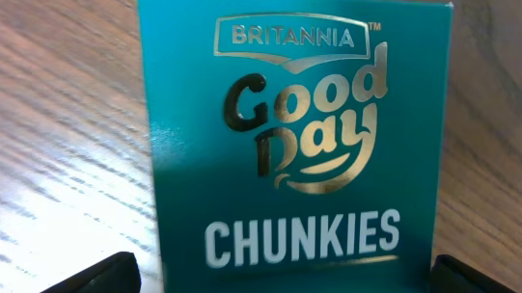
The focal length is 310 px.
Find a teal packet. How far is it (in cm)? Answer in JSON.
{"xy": [296, 77], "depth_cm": 7.6}
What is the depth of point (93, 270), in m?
0.078
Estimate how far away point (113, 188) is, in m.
0.115
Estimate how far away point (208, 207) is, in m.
0.078
